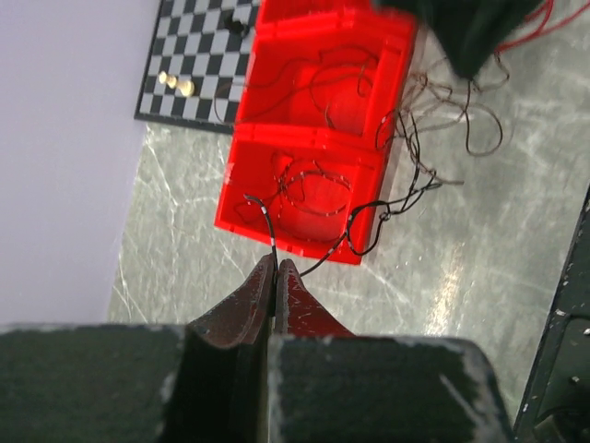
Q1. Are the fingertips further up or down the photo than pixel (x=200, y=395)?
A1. up

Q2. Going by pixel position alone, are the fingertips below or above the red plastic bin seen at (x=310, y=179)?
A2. below

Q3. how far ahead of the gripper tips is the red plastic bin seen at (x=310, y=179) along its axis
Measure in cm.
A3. 25.6cm

